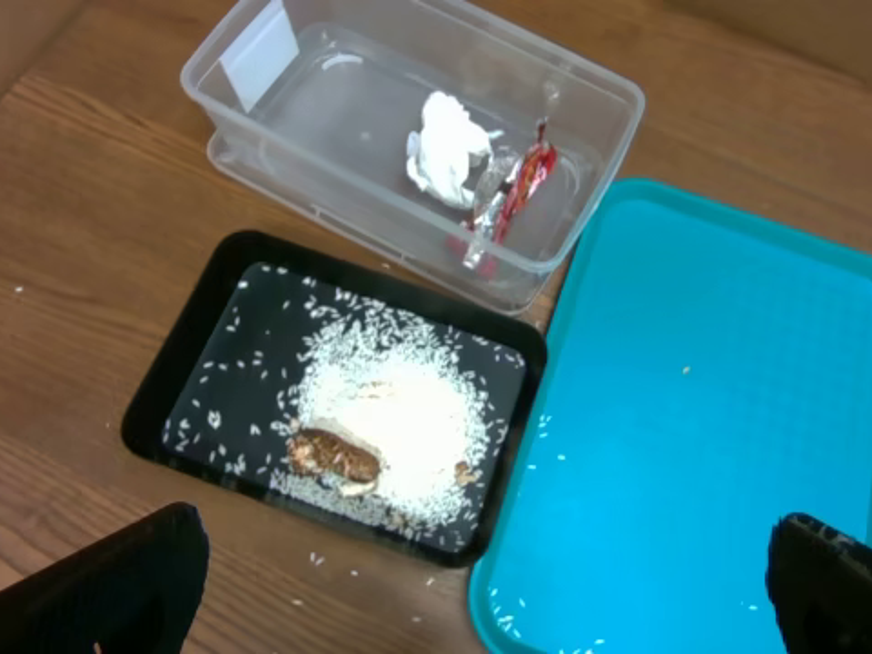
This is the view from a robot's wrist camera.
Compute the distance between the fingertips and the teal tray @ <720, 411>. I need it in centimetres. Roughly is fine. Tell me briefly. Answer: 43 centimeters from the fingertips.
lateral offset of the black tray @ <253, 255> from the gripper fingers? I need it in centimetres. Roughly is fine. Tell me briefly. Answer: For the black tray @ <253, 255>: 19 centimeters to the left.
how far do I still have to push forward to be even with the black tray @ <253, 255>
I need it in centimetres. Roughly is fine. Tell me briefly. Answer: Looks like 39 centimeters.
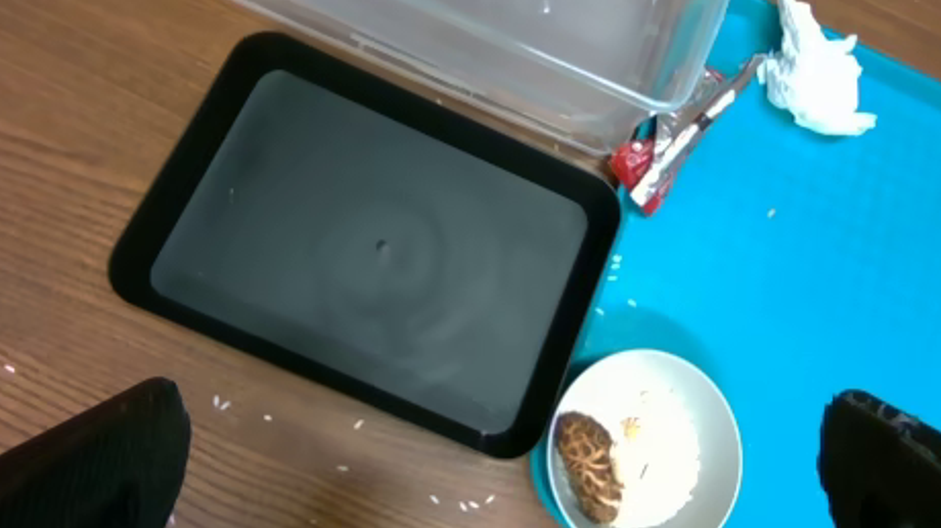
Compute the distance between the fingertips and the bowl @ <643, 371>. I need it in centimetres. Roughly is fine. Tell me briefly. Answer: 36 centimeters from the fingertips.
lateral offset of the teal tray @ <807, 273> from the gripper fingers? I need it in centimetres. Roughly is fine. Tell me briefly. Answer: For the teal tray: 22 centimeters to the right.
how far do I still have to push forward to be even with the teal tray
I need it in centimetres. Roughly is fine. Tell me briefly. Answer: Looks like 34 centimeters.
